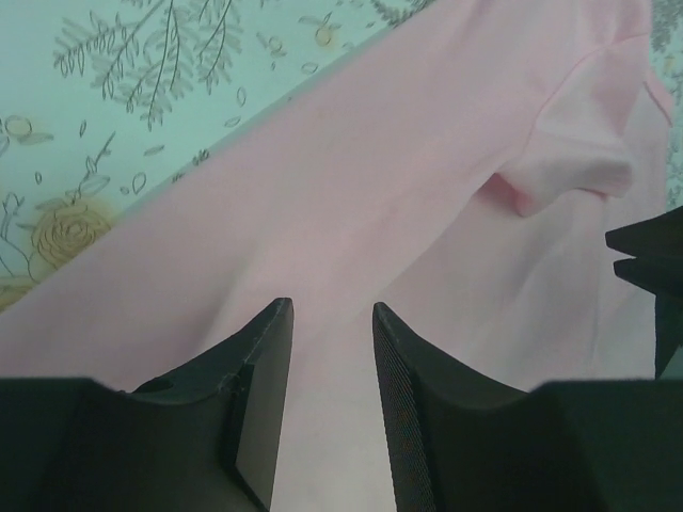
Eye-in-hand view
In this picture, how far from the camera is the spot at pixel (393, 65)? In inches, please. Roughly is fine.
The spot at pixel (393, 65) lies at roughly 9 inches from the camera.
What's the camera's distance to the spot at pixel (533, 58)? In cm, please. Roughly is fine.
The estimated depth of the spot at pixel (533, 58) from the camera is 28 centimeters.
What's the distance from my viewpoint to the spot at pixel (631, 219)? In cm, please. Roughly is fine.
The distance from the camera to the spot at pixel (631, 219) is 37 centimeters.
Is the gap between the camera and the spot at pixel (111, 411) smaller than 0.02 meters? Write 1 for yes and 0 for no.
0
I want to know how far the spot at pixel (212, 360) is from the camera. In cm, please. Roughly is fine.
The distance between the lens and the spot at pixel (212, 360) is 9 centimeters.
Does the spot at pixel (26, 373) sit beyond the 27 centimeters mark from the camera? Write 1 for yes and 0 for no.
0
